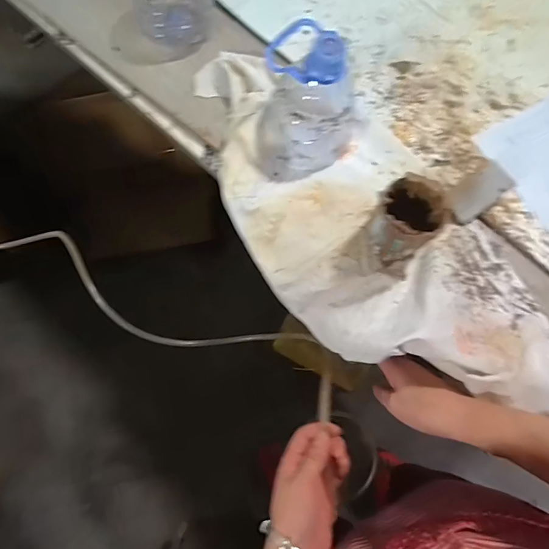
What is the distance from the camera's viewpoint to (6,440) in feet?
3.92

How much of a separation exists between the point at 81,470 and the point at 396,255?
125.7cm

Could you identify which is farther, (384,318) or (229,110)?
(229,110)

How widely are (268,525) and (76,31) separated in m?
0.64

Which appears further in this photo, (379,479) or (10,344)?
(10,344)

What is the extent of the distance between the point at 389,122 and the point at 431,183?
0.14 metres

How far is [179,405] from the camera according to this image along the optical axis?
40.52 inches

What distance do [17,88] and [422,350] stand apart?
1.23 m

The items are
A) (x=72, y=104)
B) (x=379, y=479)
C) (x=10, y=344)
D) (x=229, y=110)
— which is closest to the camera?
(x=229, y=110)

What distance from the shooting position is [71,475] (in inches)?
47.45

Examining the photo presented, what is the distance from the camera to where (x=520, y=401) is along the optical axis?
0.37 metres

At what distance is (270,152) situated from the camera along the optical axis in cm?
45.9

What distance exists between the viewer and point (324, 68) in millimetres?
349

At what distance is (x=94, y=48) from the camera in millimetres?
523

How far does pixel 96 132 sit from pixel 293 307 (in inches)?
42.61

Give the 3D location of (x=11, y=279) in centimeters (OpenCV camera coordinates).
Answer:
(-86.7, 1.7, 128.7)

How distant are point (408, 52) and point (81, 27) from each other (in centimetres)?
43.7

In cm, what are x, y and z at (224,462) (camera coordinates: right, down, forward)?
(-12.5, 46.6, 96.9)

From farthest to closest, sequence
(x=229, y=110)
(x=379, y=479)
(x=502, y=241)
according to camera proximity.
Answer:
(x=379, y=479) > (x=229, y=110) > (x=502, y=241)

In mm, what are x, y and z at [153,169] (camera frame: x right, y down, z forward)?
(-412, -358, 1331)

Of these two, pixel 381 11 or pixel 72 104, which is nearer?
pixel 381 11

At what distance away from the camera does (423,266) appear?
40.0cm

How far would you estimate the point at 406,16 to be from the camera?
0.52m
